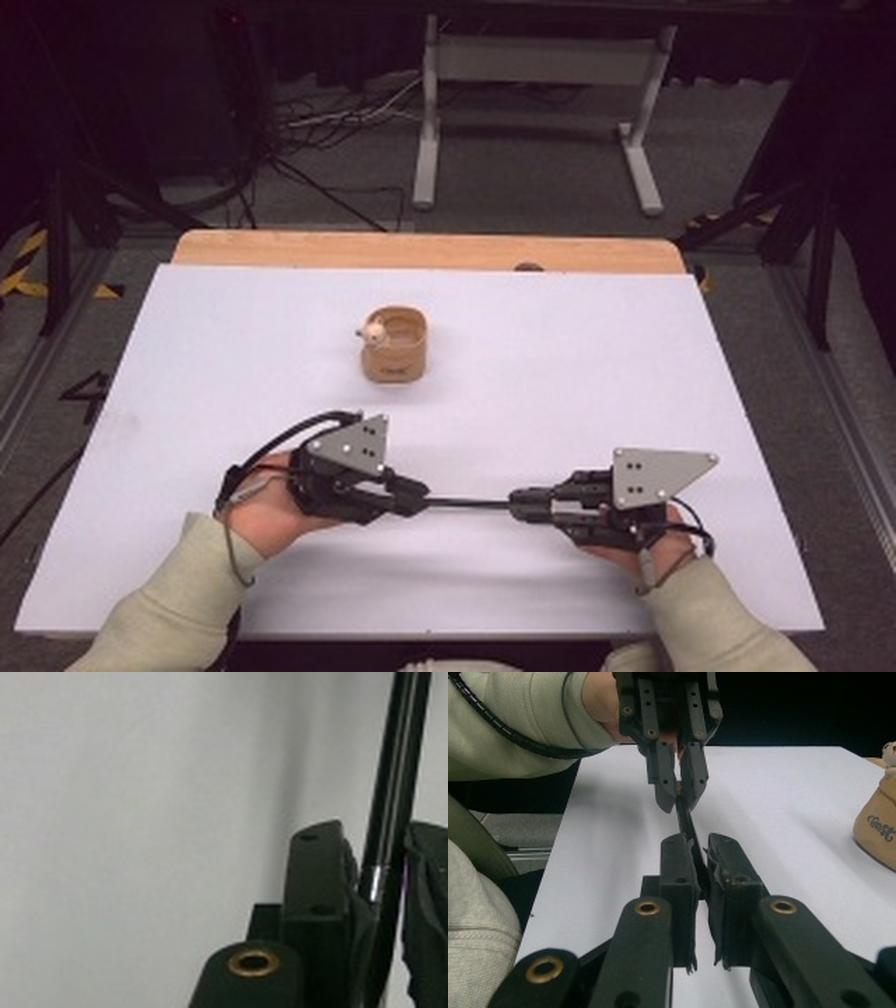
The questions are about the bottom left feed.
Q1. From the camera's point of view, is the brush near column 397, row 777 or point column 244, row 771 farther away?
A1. Point column 244, row 771.

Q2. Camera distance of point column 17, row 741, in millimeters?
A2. Approximately 242 mm.

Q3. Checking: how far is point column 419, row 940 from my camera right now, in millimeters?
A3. Its depth is about 86 mm.

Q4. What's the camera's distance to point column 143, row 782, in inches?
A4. The camera is 8.8 in from point column 143, row 782.

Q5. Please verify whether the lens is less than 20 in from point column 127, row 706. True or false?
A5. true

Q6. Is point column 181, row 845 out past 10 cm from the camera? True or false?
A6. true

